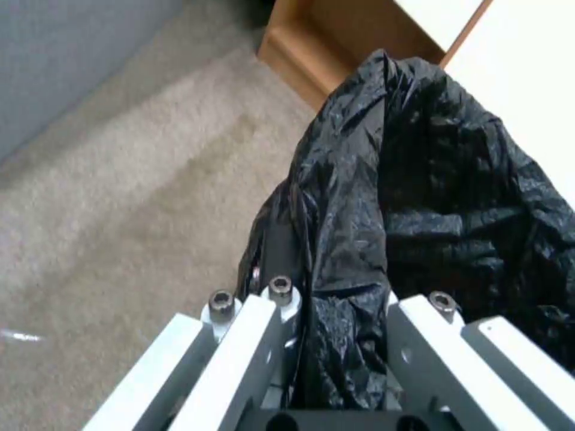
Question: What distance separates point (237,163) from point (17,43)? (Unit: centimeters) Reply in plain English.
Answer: Around 32.5 cm.

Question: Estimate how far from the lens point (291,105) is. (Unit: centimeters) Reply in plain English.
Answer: 75.4 cm, roughly.

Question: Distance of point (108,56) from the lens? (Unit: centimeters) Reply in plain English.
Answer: 46.1 cm or so.

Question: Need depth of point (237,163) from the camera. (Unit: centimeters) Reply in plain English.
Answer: That's 56.0 cm.

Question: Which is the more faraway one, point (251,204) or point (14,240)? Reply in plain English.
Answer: The farther one is point (251,204).

